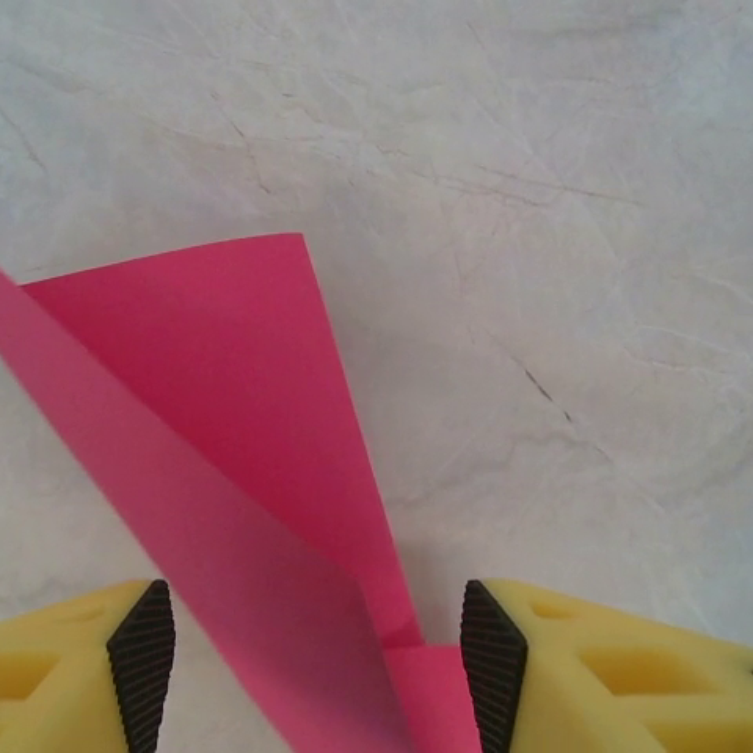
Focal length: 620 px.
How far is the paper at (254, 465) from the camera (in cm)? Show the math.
Actual span ~ 6.3 cm
Endpoints: (144, 545), (349, 398)
Apparent span = sqrt((349 - 144)**2 + (545 - 398)**2) = 252 px
Distance = focal length * actual span / apparent span = 620 * 6.3 / 252 = 15.5 cm
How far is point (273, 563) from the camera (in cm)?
15.1
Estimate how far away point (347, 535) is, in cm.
15.3
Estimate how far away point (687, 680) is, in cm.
6.3
